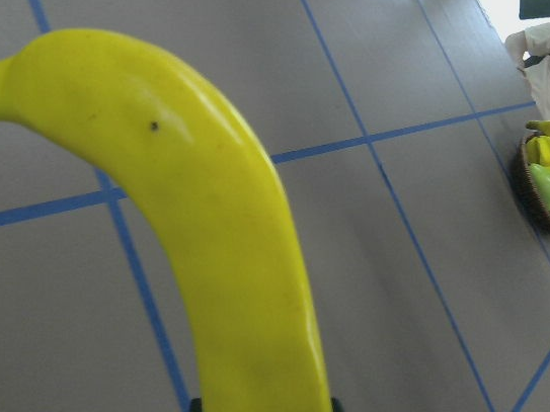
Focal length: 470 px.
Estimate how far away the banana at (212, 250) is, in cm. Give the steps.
True size ~ 12.2 cm
Opposite edges: (20, 52), (324, 366)
Size in the image = sqrt((324 - 20)**2 + (366 - 52)**2) = 437 px
Depth = focal length * true size / size in the image = 470 * 12.2 / 437 = 13.1 cm
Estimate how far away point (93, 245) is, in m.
0.356
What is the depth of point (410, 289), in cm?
57.7
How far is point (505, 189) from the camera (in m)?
0.862
